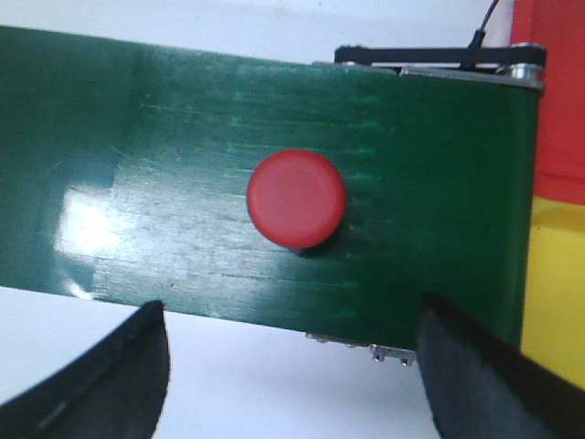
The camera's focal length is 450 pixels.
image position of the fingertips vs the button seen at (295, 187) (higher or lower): lower
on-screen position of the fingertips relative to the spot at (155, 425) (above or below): above
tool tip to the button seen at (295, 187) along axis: 6.6 cm
